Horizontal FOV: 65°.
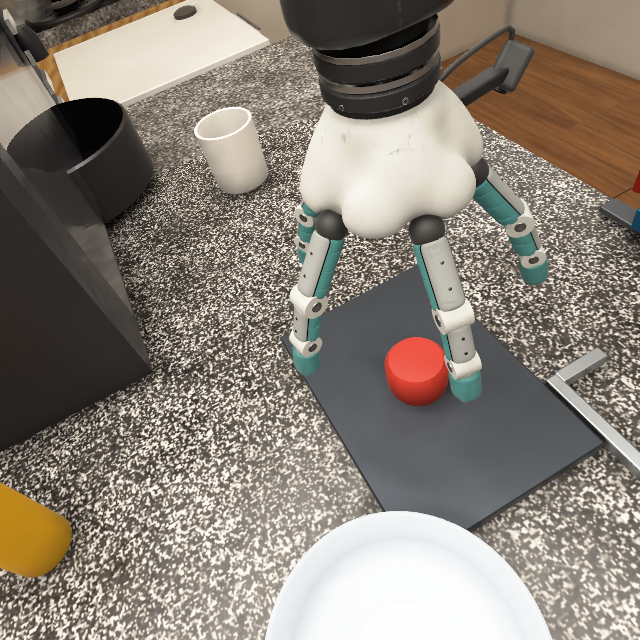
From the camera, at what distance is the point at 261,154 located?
73.1 cm

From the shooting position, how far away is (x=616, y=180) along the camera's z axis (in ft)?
6.212

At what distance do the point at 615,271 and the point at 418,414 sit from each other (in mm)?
267

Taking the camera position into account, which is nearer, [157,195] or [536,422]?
[536,422]

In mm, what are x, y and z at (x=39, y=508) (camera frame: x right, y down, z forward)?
(-239, 161, 424)

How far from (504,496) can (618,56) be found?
8.736 ft

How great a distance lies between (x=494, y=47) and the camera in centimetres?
274.4

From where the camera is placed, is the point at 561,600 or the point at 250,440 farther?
the point at 250,440

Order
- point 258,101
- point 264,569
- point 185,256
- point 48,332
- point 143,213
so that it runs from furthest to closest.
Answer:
point 258,101
point 143,213
point 185,256
point 48,332
point 264,569

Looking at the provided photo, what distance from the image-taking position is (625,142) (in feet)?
6.629

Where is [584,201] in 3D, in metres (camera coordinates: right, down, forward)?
(0.314, -0.141, 0.590)

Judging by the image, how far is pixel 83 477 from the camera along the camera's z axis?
492mm

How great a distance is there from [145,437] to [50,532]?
0.115m

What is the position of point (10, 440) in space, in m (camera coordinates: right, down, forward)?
(-0.328, 0.128, 0.526)

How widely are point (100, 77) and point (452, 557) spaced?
1.405 metres

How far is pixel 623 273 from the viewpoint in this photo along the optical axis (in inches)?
20.21

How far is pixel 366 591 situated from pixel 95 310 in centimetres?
34.0

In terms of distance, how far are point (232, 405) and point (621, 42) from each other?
265.4 cm

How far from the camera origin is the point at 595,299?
0.500 meters

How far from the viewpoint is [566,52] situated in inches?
100.43

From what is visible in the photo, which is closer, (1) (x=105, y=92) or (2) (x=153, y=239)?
(2) (x=153, y=239)

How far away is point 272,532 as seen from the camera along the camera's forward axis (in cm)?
42.0

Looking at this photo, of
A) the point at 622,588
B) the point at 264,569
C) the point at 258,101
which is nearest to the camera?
the point at 622,588
